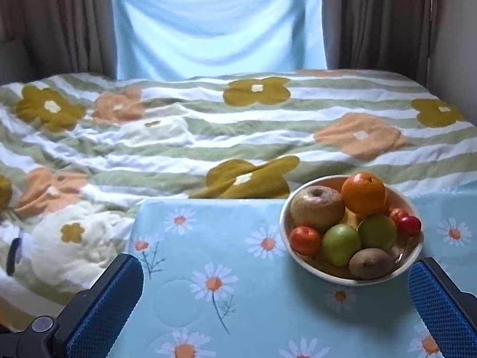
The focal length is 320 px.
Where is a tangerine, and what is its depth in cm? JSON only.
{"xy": [363, 192], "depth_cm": 38.4}
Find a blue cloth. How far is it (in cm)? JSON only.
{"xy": [229, 14], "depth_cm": 146.7}
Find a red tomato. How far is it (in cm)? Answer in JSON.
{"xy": [409, 224], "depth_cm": 38.9}
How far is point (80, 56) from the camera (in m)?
1.306
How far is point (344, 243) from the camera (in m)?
0.366
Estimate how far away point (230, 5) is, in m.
1.445
